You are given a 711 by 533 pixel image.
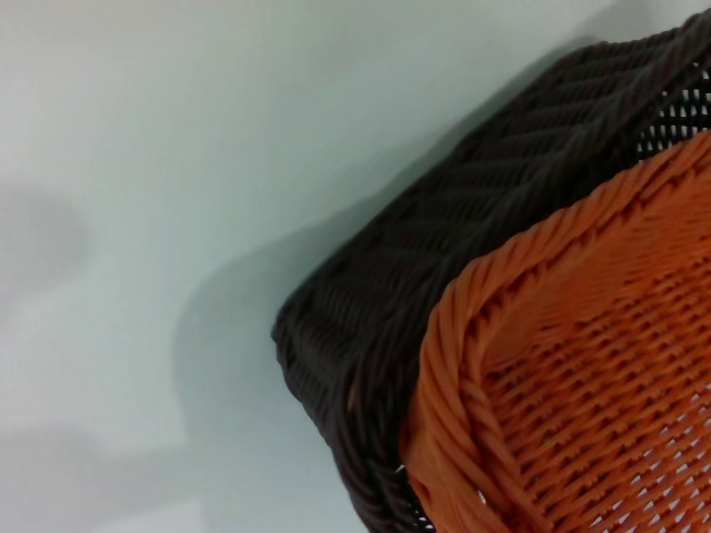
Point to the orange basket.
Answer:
(578, 379)

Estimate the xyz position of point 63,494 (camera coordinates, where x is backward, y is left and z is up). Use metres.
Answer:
(-0.270, 0.119, -0.090)

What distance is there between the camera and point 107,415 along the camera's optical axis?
10.61 inches

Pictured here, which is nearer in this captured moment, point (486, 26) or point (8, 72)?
point (8, 72)

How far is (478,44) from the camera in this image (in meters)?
0.308

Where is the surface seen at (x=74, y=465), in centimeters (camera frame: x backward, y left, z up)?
(-26.8, 11.4, -7.8)

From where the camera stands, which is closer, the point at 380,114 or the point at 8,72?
the point at 8,72

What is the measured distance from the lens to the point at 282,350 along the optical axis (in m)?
0.284

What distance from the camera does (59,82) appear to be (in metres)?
0.217

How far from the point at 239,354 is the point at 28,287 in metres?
0.092

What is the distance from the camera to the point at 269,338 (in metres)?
0.300

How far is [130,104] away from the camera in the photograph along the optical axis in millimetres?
232

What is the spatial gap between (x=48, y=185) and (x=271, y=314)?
0.107 meters

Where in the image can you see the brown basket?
(444, 279)

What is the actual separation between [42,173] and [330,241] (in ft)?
0.395

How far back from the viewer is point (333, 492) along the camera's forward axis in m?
0.362

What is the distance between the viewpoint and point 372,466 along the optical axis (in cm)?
21.2

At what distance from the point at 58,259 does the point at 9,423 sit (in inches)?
2.54

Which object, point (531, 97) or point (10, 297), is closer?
point (10, 297)
